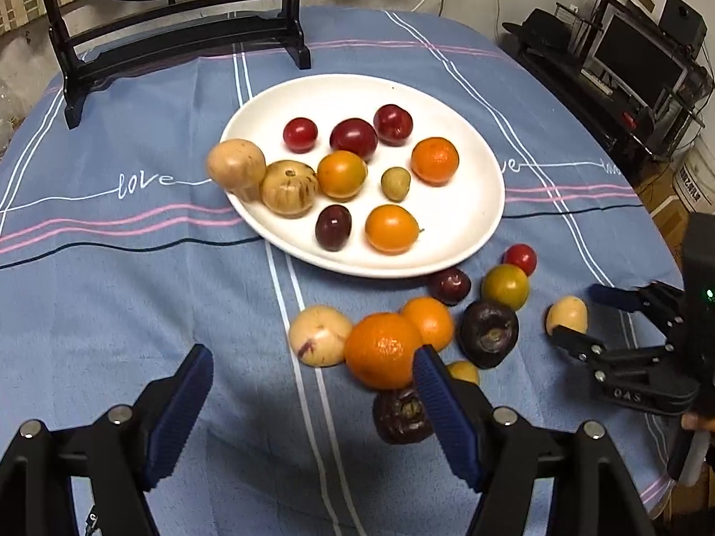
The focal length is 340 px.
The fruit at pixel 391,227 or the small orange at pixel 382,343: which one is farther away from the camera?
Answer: The fruit
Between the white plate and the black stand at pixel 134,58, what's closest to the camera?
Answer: The white plate
